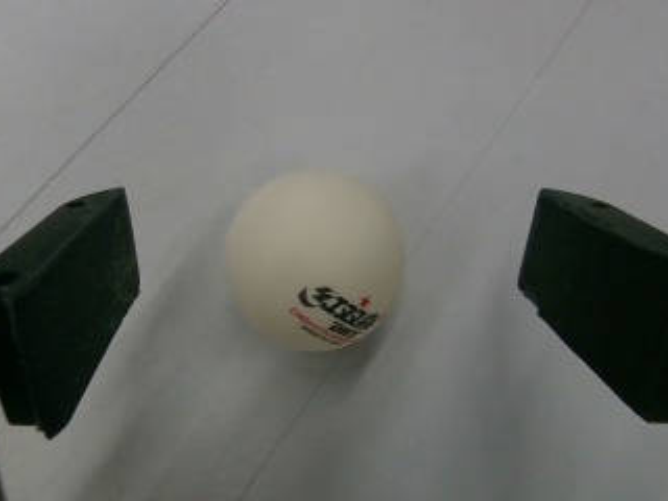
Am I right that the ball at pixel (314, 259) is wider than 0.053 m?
no

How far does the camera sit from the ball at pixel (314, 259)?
approximately 8.5 cm

